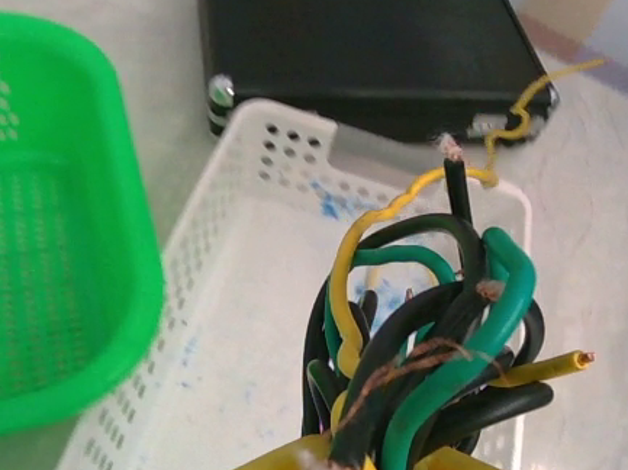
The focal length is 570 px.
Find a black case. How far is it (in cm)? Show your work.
Position in the image: (405, 47)
Endpoints: (202, 32), (531, 47)
Span in pixels = sqrt((531 - 202)^2 + (47 - 32)^2) = 329 px
Physical span: about 29.1 cm
Distance from the camera = focal length * physical span / span in pixels = 570 * 29.1 / 329 = 50.4 cm
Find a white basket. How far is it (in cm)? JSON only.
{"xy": [212, 401], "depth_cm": 35.3}
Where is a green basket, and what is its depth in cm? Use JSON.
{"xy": [34, 267], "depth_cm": 36.9}
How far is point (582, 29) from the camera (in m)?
0.681
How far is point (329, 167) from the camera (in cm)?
40.8
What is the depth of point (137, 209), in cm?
30.3
